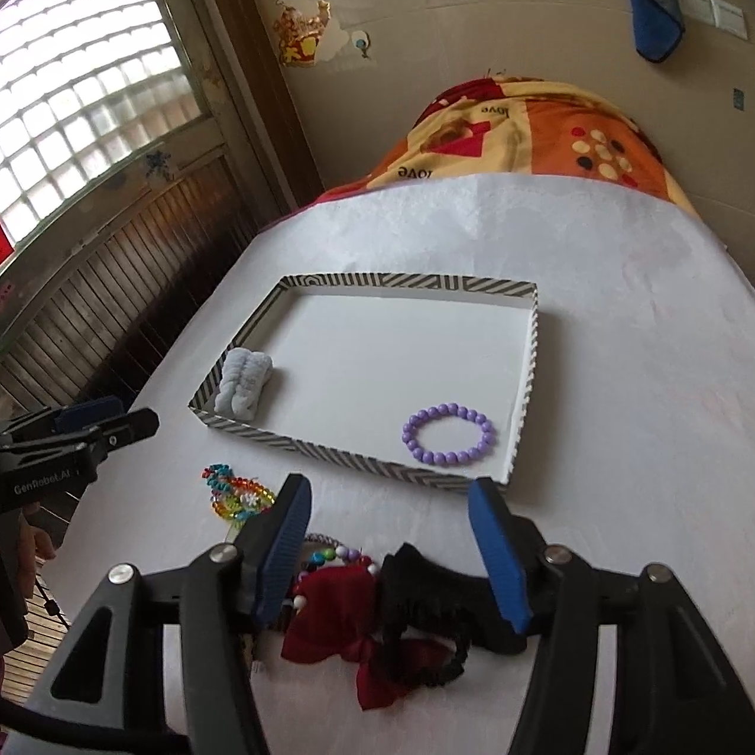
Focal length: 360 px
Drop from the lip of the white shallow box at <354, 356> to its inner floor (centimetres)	3.0 cm
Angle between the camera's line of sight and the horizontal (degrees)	48°
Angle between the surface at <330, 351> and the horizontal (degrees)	1°
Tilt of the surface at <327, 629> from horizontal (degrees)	16°
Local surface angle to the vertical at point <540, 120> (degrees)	64°
